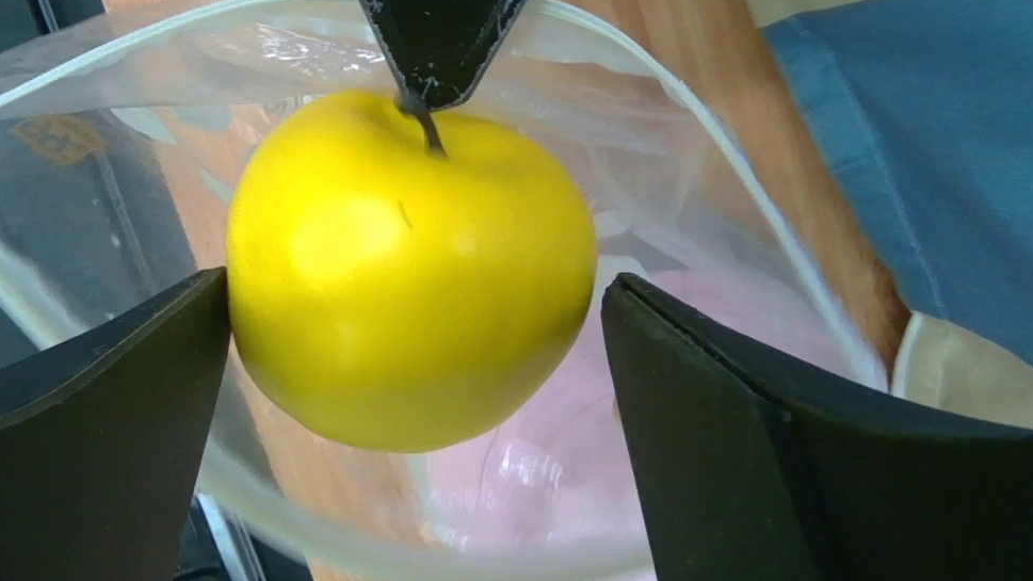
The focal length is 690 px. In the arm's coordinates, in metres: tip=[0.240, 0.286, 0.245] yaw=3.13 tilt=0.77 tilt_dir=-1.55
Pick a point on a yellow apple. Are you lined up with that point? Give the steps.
Yellow apple: pixel (412, 263)
Spot straight below the gripper: (412, 284)
Gap right in the image ≈ 0.002 m
Gap up in the image ≈ 0.011 m
Image right, in the arm's axes = (cos(yaw), sin(yaw)) = (cos(3.13), sin(3.13)) = (-1.000, 0.012)
Image up, in the arm's axes = (-sin(yaw), cos(yaw)) = (-0.012, -1.000)
Move = gap right × image right + gap up × image up = 0.002 × (-1.000, 0.012) + 0.011 × (-0.012, -1.000) = (-0.002, -0.011) m
New position = tip + move = (0.240, 0.286) + (-0.002, -0.011) = (0.238, 0.275) m
Length of the move = √((-0.002)² + (-0.011)²) = 0.011 m
Lined up (within 0.02 m)? 0.011 < 0.02, so yes
